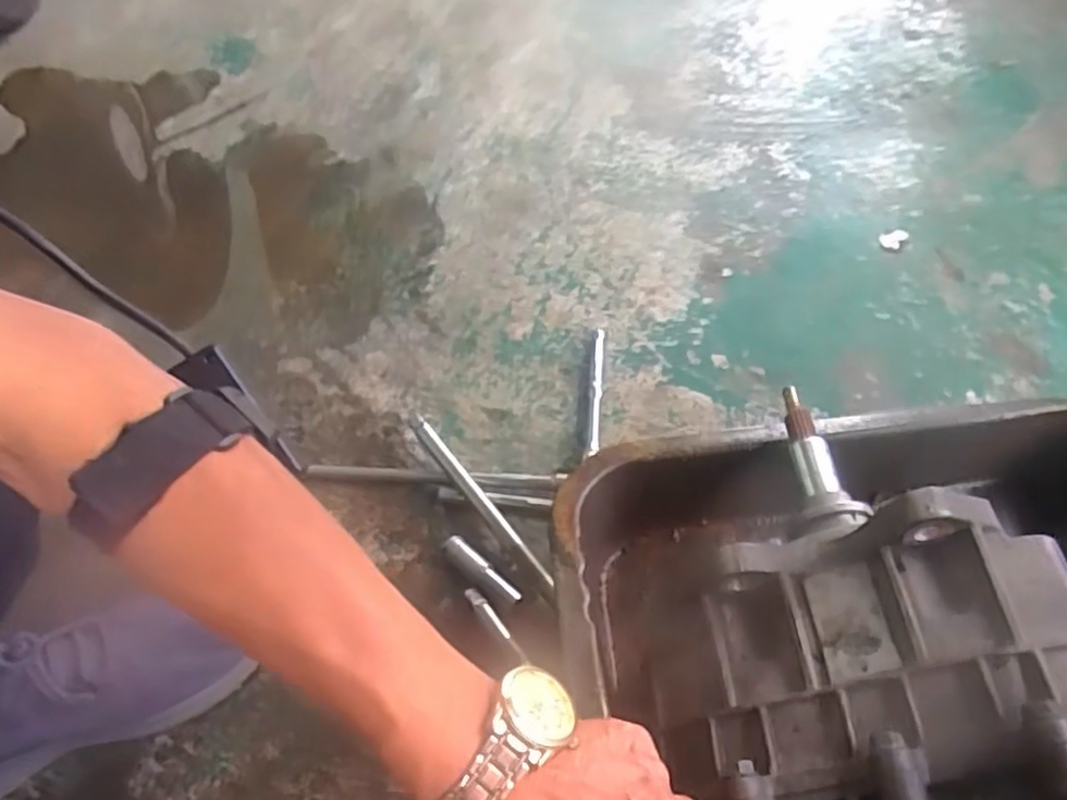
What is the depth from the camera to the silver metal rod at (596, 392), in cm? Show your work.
Edge pixels: (598, 328), (592, 456)
Actual size across the line of sight ≈ 11.9 cm
Size in the image = sqrt((598 - 592)^2 + (456 - 328)^2) = 128 px
Focal length ≈ 730 px
Distance from the camera = focal length * actual size / size in the image = 730 * 11.9 / 128 = 67.9 cm
